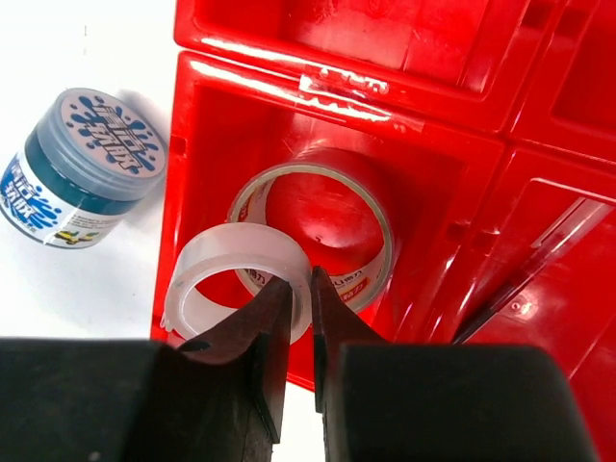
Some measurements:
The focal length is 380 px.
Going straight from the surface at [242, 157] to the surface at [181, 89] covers fifty-one millimetres.
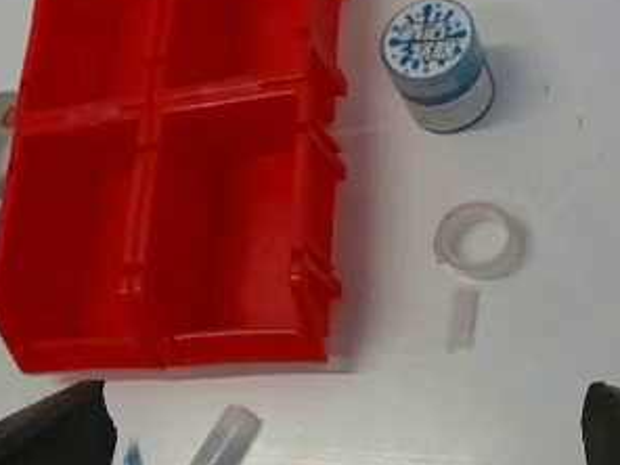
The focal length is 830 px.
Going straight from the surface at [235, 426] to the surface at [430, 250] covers one hundred seventy-nine millimetres.
